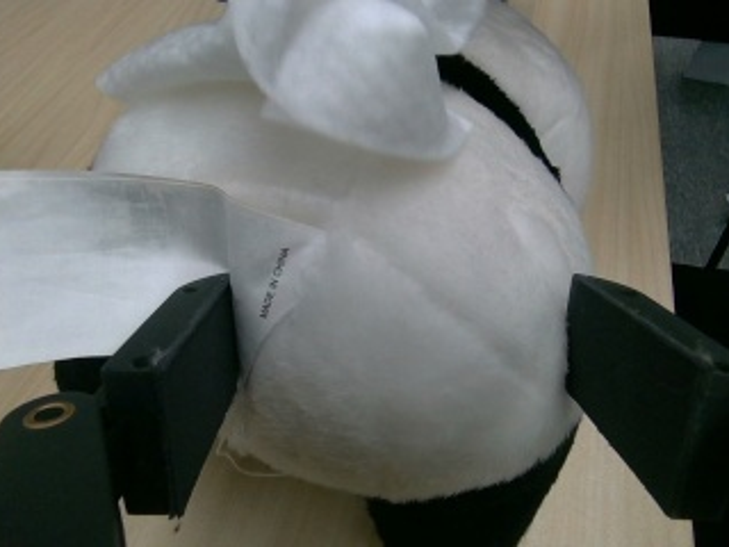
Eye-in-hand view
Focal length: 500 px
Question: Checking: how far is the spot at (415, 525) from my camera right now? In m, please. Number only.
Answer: 0.162

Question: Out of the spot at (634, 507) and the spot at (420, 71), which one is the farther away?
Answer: spot at (634, 507)

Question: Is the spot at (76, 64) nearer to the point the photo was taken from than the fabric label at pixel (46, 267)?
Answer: no

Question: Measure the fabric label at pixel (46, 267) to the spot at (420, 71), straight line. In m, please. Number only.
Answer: 0.077

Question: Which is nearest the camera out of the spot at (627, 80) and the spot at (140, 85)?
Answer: spot at (140, 85)

